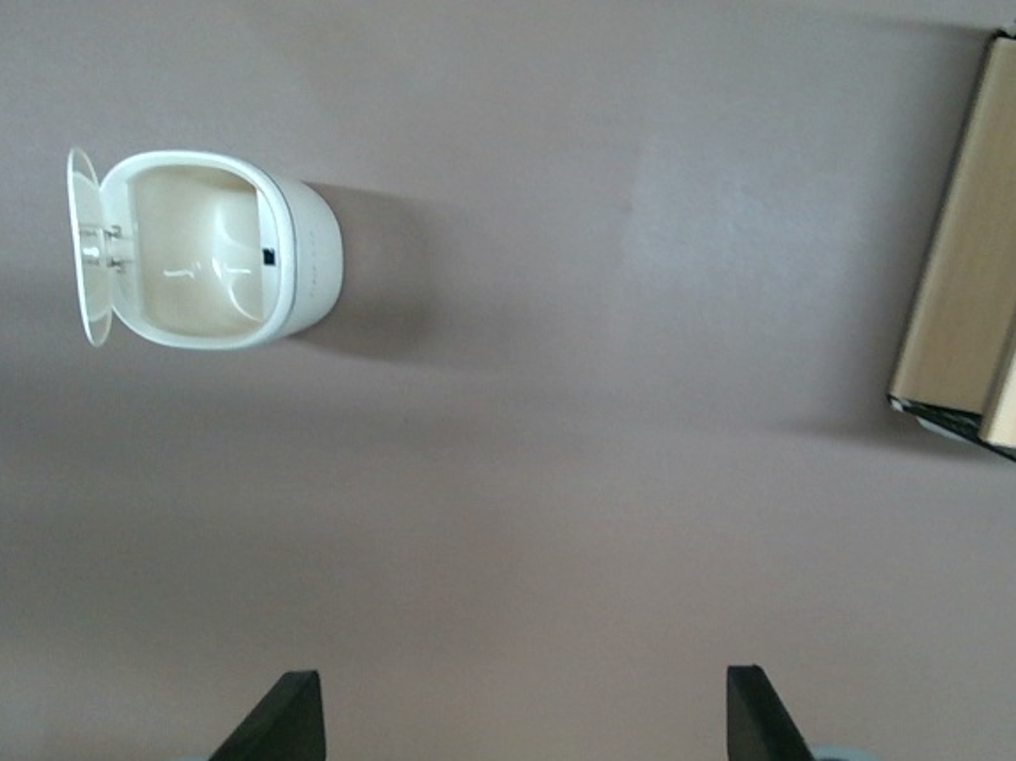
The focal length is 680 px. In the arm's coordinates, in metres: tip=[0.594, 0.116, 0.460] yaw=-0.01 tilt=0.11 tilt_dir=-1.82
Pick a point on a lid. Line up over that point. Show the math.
Lid: pixel (89, 220)
Where the gripper would land: (578, 363)
Offset right in the image ≈ -0.300 m
Offset up in the image ≈ 0.121 m
Image right, in the arm's axes = (cos(yaw), sin(yaw)) = (cos(-0.01), sin(-0.01)) = (1.000, -0.010)
Image up, in the arm's axes = (-sin(yaw), cos(yaw)) = (0.010, 1.000)
Move = offset right * image right + offset up * image up = -0.300 * (1.000, -0.010) + 0.121 * (0.010, 1.000) = (-0.299, 0.124) m
New position = tip + move = (0.594, 0.116) + (-0.299, 0.124) = (0.295, 0.240) m
Distance to move = sqrt((-0.299)^2 + 0.124^2) = 0.324 m
Already lined up (within 0.02 m)? 0.324 >= 0.02, so no
